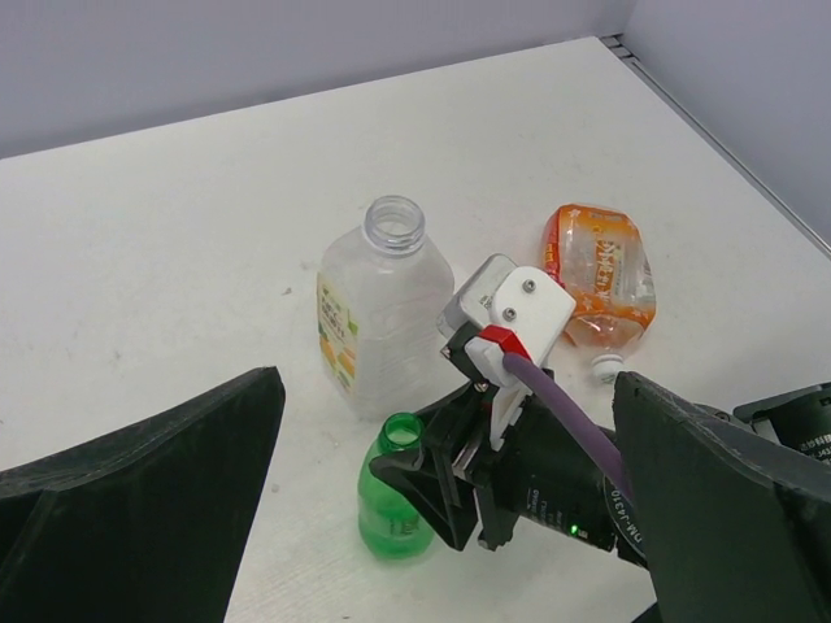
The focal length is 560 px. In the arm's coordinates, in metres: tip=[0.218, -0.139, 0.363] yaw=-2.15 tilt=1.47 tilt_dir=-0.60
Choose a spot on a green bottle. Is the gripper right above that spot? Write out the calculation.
Green bottle: at (397, 535)
Spot straight below the gripper: (371, 583)
Error right in the picture ≈ 0.012 m
Error up in the picture ≈ 0.022 m
Picture right, in the arm's axes = (cos(yaw), sin(yaw)) = (cos(-2.15), sin(-2.15)) = (-0.547, -0.837)
Picture up, in the arm's axes = (-sin(yaw), cos(yaw)) = (0.837, -0.547)
Move = error right × picture right + error up × picture up = 0.012 × (-0.547, -0.837) + 0.022 × (0.837, -0.547) = (0.012, -0.022) m
Target = tip + move = (0.218, -0.139) + (0.012, -0.022) = (0.230, -0.161) m
Distance to move = √(0.012² + (-0.022)²) = 0.025 m
Lined up (within 0.02 m)? 0.025 ≥ 0.02, so no
